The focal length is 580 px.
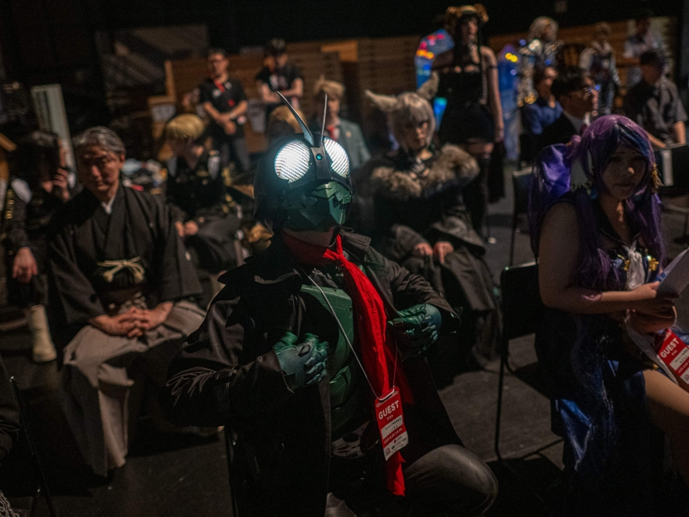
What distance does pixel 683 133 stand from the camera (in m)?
5.70

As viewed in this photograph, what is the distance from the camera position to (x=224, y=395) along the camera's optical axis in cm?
152

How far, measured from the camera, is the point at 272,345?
168 cm

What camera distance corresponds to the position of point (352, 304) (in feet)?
5.92

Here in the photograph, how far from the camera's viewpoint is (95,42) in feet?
37.0

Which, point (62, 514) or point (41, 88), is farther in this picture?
point (41, 88)

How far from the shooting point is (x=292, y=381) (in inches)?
59.2

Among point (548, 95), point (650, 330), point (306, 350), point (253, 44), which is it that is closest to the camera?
point (306, 350)

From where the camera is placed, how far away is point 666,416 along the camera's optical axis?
2.03 meters

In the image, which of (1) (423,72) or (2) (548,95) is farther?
(1) (423,72)

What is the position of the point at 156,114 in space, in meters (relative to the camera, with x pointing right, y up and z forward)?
(-2.93, 2.24, 9.00)

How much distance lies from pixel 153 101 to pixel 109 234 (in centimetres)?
696

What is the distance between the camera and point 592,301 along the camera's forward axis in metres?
2.14

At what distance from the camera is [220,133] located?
654 centimetres

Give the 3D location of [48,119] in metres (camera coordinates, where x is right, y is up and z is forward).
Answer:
(-5.02, 2.35, 9.78)

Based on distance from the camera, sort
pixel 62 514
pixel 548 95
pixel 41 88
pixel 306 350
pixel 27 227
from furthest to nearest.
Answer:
1. pixel 41 88
2. pixel 548 95
3. pixel 27 227
4. pixel 62 514
5. pixel 306 350

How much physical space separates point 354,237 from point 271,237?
30 centimetres

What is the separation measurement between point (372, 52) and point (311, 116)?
185 inches

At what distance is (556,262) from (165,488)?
205 centimetres

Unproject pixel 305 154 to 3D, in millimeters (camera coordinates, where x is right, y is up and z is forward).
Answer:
(-111, 293, 1646)

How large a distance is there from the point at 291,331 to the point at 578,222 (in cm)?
121

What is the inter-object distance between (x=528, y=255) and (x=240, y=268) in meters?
4.13

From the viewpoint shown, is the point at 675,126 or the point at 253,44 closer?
the point at 675,126
